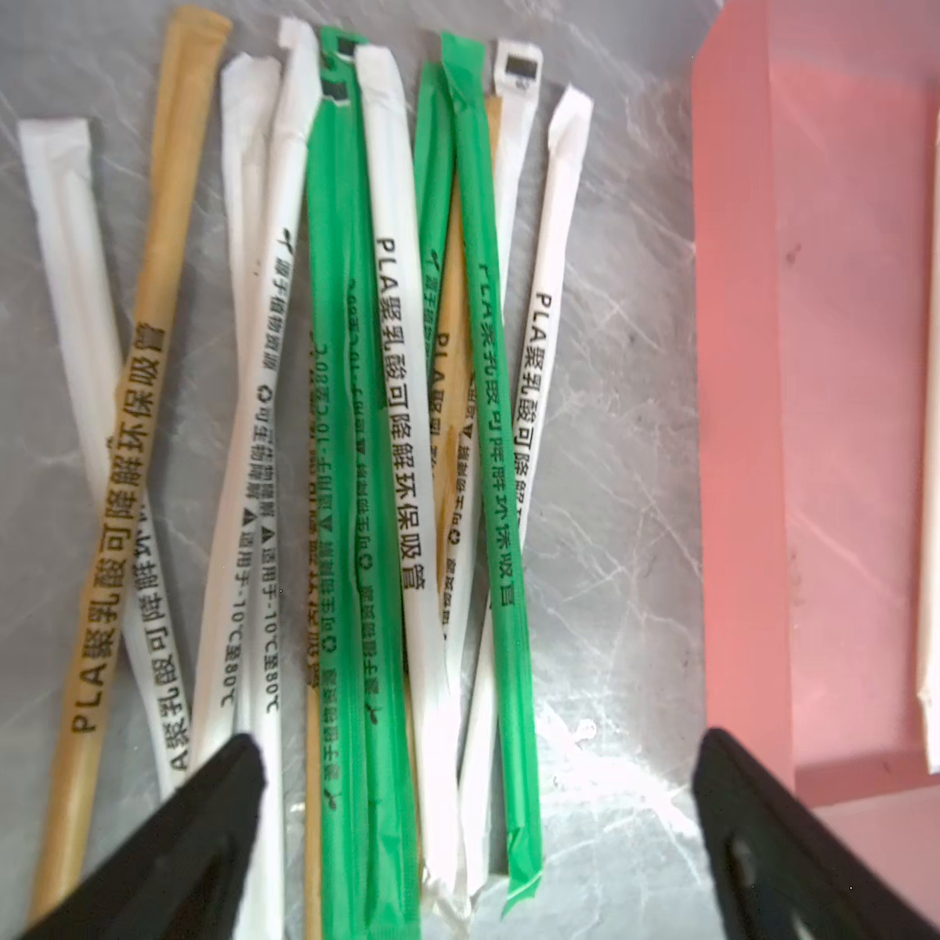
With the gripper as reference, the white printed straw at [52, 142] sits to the left.
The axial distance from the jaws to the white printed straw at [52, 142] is 92 millimeters.
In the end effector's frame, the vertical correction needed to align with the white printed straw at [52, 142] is 96 millimeters up.
